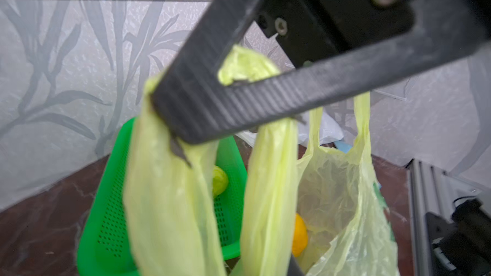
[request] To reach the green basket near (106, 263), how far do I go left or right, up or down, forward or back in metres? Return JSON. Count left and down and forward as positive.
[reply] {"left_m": 0.189, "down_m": 0.205, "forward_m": 0.090}
